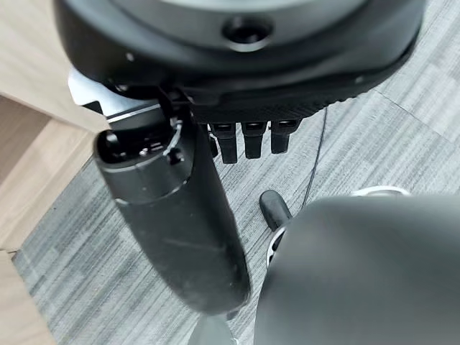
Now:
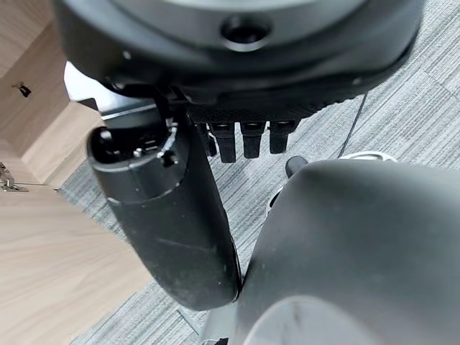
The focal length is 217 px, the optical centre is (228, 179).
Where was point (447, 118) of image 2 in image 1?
[407, 137]
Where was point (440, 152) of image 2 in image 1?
[405, 171]
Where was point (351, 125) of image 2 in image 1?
[315, 153]
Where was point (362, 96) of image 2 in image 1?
[323, 124]
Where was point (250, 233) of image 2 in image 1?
hidden
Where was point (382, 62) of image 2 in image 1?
on the gripper
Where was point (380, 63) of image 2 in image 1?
on the gripper
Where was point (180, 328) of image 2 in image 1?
out of view
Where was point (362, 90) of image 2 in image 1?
on the gripper
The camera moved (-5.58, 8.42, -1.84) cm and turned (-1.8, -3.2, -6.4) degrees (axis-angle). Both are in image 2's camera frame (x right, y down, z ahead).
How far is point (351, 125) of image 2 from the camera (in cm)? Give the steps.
Match in image 1: (315, 153)
Lens distortion: small
Without the rotation = (315, 153) rotated by (1.8, 3.2, 6.4) degrees = (333, 156)
Parallax in y = 156 - 125 = 31 px
Pixels from centre = 156 - 179 = -23 px
Depth = (focal length * move down - pixels from centre * move ahead) / parallax = (217 * 8.42 - (-23) * (-1.84)) / 31 = (1827.14 - 42.32) / 31 = 1784.82 / 31 = 57.6 cm
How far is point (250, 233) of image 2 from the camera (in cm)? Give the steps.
Match in image 1: hidden, so can't triangulate
Depth: about 58.8 cm
